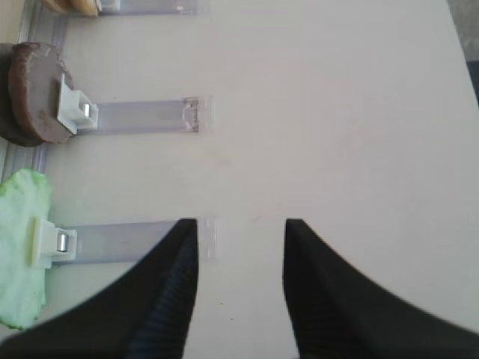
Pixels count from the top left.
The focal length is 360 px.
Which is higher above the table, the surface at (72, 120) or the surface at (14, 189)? the surface at (14, 189)
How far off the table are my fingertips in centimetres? about 21.3 cm
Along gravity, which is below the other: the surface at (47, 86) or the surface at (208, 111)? the surface at (208, 111)
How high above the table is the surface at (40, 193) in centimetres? about 4.5 cm
